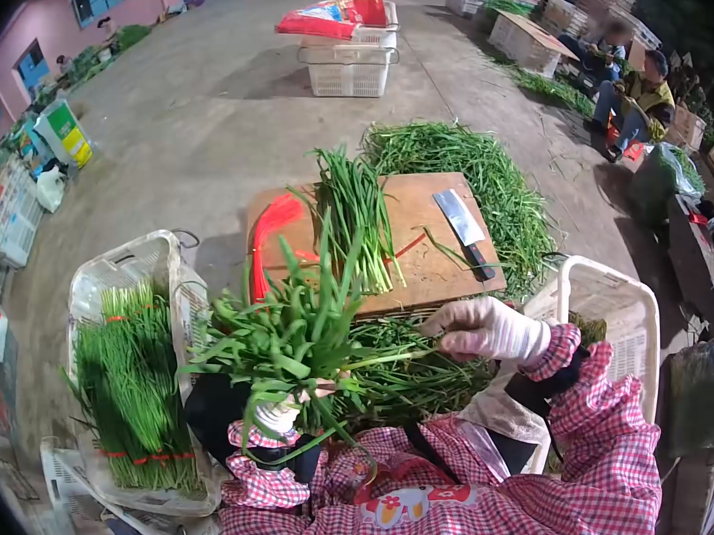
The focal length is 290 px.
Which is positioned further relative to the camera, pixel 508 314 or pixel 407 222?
pixel 407 222

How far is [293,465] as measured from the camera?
0.31 m

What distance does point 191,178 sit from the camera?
109.7 centimetres

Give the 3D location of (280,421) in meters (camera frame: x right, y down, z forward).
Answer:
(-0.095, 0.186, 0.306)

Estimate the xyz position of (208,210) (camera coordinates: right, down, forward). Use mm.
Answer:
(-617, -231, 1062)

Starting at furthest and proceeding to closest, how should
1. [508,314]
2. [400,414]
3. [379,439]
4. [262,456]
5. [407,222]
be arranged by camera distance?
[407,222]
[400,414]
[379,439]
[262,456]
[508,314]

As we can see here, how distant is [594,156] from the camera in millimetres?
1320

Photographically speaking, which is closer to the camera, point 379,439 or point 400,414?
point 379,439

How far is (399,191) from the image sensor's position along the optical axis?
29.25 inches

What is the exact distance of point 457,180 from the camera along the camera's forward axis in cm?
76.8

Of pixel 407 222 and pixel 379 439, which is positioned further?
pixel 407 222

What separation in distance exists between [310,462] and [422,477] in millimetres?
171

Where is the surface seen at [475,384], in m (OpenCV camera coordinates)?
(0.285, 0.286, 0.616)

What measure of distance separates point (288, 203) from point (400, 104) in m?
1.10

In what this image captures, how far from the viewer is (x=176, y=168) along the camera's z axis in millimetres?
1054

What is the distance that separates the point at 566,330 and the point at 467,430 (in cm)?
30.0

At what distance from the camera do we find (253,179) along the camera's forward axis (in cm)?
114.5

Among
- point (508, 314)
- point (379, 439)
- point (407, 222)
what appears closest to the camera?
point (508, 314)

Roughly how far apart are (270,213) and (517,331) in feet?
1.99

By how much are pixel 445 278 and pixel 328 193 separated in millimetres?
356

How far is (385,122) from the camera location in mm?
1305

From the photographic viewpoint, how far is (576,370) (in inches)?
9.44

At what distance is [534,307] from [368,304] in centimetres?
51.0
